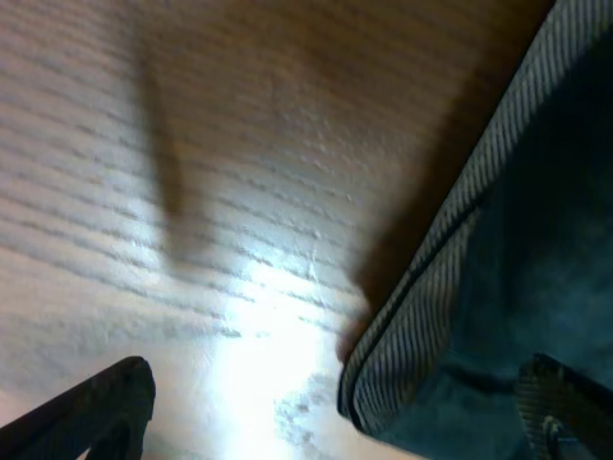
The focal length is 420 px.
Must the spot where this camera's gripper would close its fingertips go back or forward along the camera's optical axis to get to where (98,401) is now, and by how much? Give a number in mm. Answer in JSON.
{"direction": "back", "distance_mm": 18}

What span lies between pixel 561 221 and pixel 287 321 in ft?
0.301

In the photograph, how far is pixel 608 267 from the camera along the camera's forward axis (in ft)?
0.412

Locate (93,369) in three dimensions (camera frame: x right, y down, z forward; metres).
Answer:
(-0.070, 0.047, 0.143)

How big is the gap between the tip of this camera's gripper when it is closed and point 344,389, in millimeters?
51

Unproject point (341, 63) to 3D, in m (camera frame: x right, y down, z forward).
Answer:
(0.009, -0.044, 0.108)

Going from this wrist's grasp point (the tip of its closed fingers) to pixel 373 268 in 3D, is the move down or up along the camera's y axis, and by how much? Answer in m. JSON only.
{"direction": "up", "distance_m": 0.021}

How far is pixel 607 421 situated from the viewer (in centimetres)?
6.3

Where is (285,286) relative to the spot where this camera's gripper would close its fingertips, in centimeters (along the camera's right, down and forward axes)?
(-1.3, -1.6, 4.0)

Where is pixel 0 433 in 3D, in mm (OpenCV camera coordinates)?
(-45, 30, 64)

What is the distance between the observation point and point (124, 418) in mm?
86

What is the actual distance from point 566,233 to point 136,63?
0.130m

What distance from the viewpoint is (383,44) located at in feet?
0.351

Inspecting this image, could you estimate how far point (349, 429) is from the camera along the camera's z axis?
0.532 ft

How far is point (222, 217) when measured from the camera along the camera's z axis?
4.88 inches

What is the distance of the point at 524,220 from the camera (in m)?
0.120

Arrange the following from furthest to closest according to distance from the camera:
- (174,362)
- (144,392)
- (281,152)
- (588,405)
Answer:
(174,362) → (281,152) → (144,392) → (588,405)

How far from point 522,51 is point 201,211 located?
0.101 m

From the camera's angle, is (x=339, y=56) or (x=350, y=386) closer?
(x=339, y=56)

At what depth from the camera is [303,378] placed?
0.150 metres

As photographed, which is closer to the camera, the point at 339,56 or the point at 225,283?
the point at 339,56

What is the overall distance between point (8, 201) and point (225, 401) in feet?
0.306

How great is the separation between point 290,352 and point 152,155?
7.8 cm

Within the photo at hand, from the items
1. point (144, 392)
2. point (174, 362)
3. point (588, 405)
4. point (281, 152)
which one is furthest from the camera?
point (174, 362)

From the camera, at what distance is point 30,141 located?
0.112 meters

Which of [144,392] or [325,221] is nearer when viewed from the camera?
[144,392]

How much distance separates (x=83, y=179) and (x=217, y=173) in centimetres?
3.6
